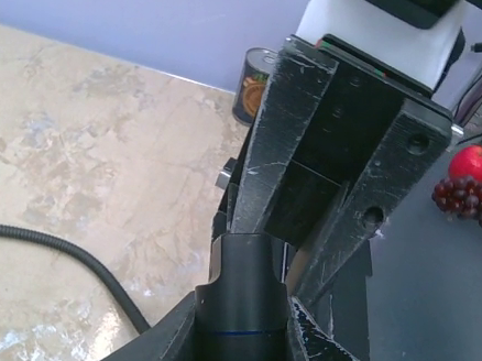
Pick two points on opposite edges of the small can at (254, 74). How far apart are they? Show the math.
True span ~ 12.3 cm
Endpoints: (237, 119), (264, 48)
Span in pixels = sqrt((264 - 237)**2 + (119 - 48)**2) = 76 px
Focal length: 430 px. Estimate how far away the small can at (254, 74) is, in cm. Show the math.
Distance = focal length * true span / span in pixels = 430 * 12.3 / 76 = 69.6 cm
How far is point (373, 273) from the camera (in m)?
0.602
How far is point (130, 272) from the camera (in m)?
0.510
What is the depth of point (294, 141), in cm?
16.4
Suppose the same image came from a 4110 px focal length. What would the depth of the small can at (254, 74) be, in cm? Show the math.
Distance = focal length * true span / span in pixels = 4110 * 12.3 / 76 = 665.2 cm
